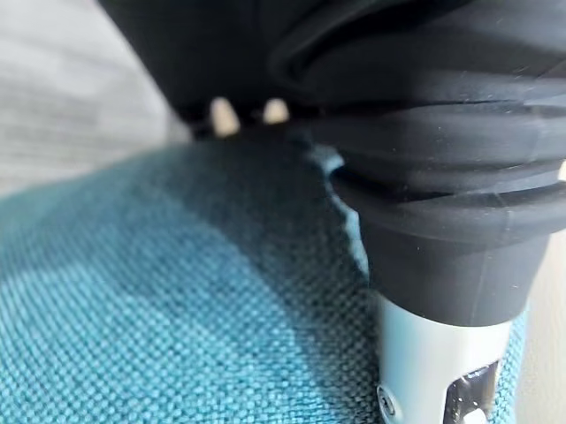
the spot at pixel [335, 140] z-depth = 3.0 in
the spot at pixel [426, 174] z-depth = 2.6 in
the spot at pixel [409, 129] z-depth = 2.5 in
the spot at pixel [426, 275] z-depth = 2.9 in
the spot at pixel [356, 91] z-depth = 2.7 in
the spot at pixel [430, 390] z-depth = 3.3 in
